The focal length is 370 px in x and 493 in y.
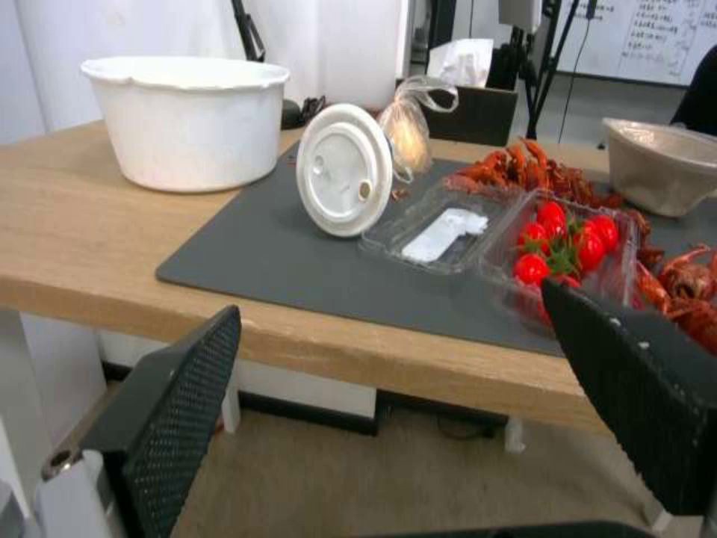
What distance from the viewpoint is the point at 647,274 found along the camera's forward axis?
0.29 m

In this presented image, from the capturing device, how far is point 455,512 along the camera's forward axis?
1.02m

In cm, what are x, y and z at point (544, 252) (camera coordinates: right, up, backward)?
(16.3, 1.2, -31.7)

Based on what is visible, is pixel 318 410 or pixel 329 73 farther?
pixel 318 410

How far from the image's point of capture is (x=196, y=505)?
3.240 ft

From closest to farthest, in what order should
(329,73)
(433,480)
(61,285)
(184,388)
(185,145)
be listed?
(184,388) < (61,285) < (185,145) < (329,73) < (433,480)

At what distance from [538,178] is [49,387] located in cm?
125.6

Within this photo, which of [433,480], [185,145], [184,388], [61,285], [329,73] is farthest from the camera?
[433,480]

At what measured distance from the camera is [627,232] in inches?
13.22

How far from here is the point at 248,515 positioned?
3.207 feet

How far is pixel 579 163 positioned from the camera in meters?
0.68

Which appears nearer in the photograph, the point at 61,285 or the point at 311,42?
the point at 61,285

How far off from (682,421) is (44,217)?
462mm

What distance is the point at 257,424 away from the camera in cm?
119.0

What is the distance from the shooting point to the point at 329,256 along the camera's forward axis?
0.32 metres

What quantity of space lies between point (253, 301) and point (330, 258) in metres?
0.08

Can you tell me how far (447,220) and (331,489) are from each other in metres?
0.85

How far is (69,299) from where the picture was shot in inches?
10.54

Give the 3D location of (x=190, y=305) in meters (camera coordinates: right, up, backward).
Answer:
(-0.119, -0.018, -0.259)

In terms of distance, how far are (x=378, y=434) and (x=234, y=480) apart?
0.45 m

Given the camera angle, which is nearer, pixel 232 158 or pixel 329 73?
pixel 232 158

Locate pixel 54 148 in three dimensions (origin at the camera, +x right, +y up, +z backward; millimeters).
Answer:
(-424, 129, -503)

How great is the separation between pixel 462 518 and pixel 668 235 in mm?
803
